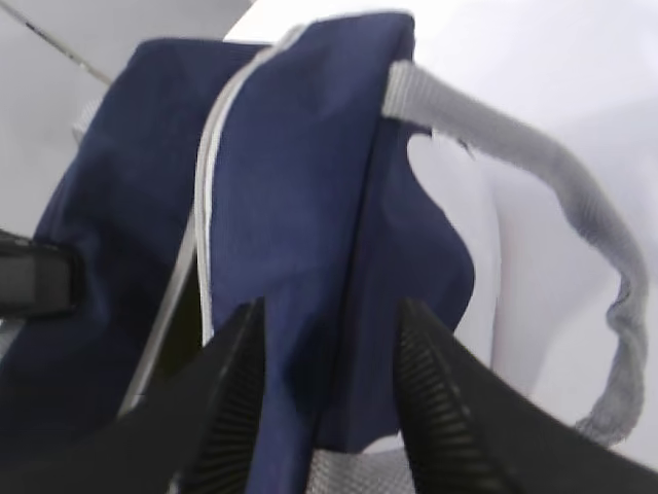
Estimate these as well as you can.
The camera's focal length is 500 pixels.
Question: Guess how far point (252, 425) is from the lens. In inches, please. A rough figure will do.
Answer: 4 in

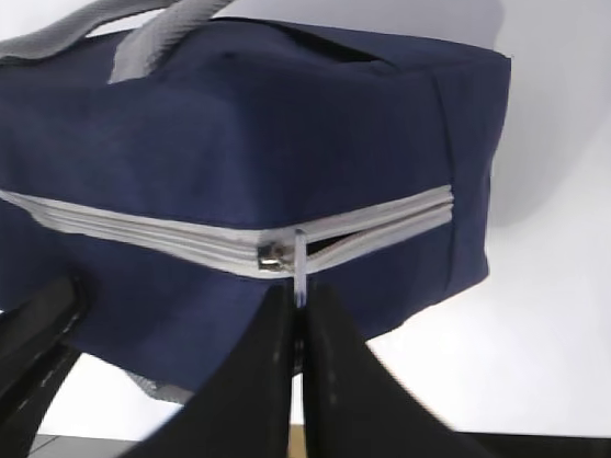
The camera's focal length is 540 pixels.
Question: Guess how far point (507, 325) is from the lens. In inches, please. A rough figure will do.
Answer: 14 in

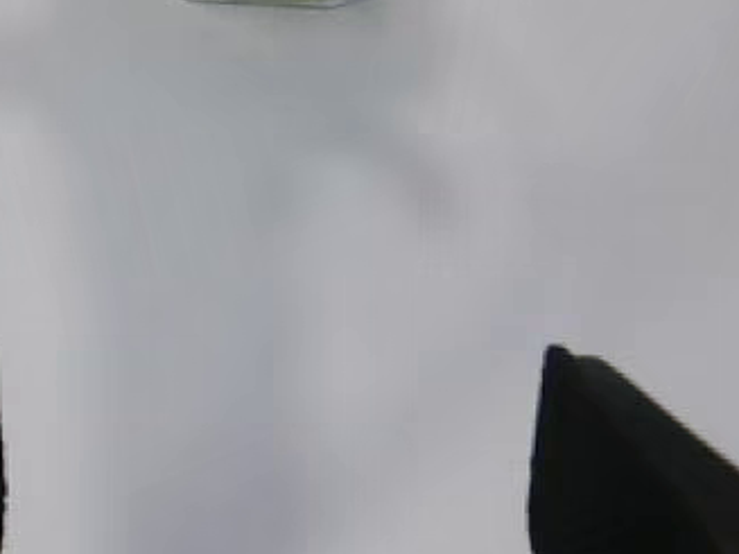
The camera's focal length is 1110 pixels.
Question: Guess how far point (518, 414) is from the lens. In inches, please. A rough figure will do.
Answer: 16 in

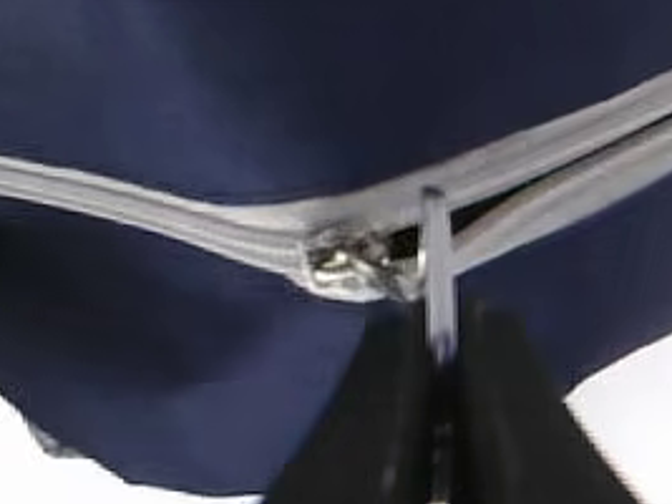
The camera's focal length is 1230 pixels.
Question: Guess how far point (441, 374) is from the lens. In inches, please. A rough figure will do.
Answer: 4 in

